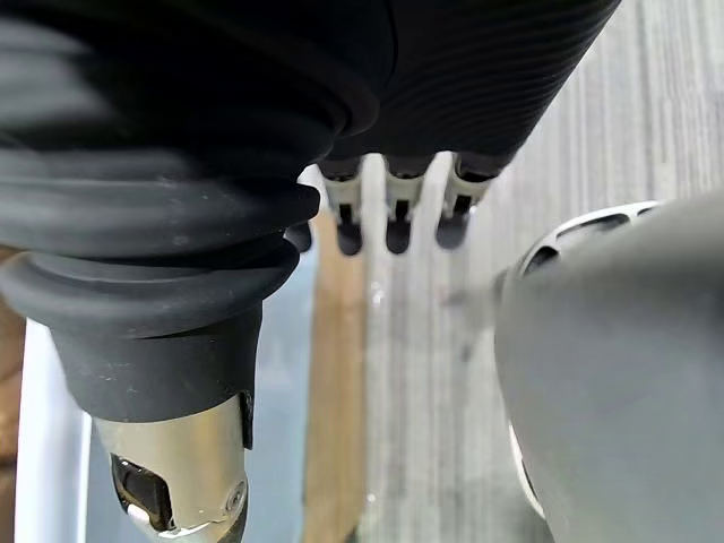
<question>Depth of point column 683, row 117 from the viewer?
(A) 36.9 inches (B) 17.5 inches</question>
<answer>B</answer>
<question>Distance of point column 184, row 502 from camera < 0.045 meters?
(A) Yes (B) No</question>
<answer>B</answer>
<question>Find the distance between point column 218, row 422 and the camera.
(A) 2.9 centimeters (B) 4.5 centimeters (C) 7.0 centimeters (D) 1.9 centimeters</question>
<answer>C</answer>
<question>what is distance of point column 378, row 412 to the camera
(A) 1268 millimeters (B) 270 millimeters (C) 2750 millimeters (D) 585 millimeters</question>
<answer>D</answer>
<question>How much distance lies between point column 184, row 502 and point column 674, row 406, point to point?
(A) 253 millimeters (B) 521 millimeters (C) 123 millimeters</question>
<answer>C</answer>
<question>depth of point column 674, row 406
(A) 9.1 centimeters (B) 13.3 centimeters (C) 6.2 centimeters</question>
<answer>A</answer>
